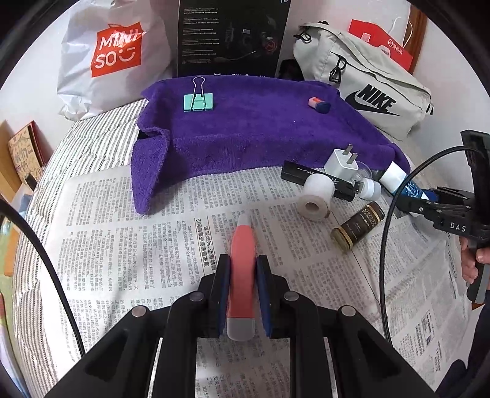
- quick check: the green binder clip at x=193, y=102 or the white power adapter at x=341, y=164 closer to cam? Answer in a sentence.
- The white power adapter is closer to the camera.
